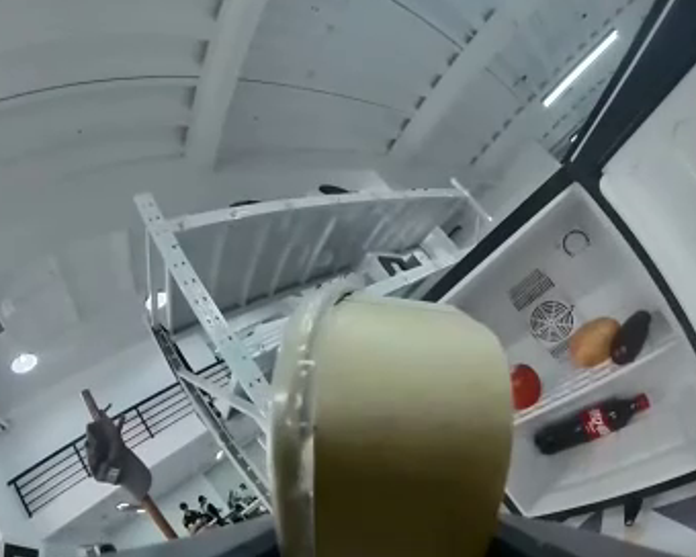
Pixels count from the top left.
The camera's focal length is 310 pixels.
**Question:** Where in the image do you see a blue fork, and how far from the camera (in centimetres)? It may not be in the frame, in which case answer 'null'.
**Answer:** null

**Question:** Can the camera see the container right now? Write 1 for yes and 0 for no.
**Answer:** 1

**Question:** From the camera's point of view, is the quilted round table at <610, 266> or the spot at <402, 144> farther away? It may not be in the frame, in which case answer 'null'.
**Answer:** null

